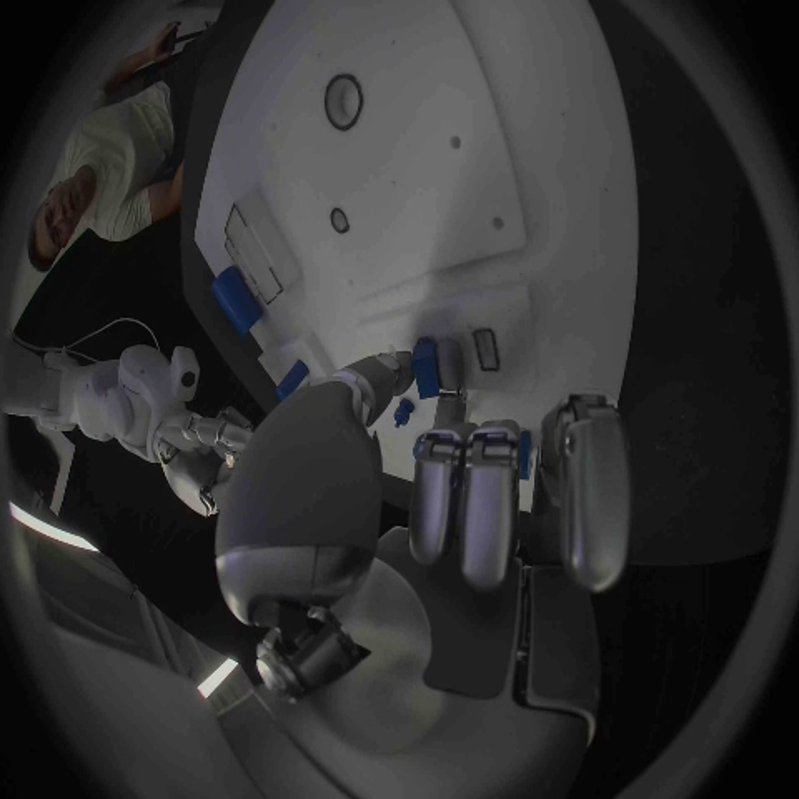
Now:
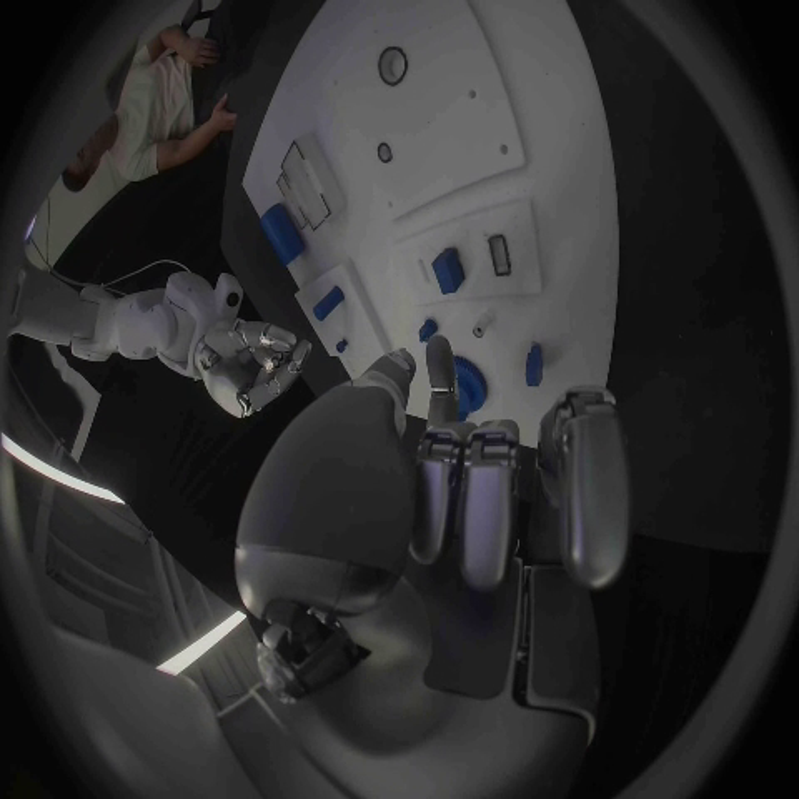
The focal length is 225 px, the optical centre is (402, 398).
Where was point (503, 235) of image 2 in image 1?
[492, 329]
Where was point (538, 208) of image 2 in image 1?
[537, 295]
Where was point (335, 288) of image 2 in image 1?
[299, 362]
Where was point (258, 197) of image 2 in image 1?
[211, 255]
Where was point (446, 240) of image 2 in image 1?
[421, 328]
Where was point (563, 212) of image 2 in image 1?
[568, 300]
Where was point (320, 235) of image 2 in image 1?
[276, 307]
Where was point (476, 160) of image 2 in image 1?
[460, 236]
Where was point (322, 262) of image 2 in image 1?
[283, 330]
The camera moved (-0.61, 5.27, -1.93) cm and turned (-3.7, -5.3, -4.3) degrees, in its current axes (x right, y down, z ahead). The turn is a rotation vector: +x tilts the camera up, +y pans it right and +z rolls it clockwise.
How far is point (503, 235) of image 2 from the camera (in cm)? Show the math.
In image 1: (492, 329)
Lens distortion: too large to triangulate
Estimated depth ≈ 12.2 cm
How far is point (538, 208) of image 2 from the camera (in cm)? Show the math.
In image 1: (537, 295)
Lens distortion: too large to triangulate
Estimated depth ≈ 10.4 cm
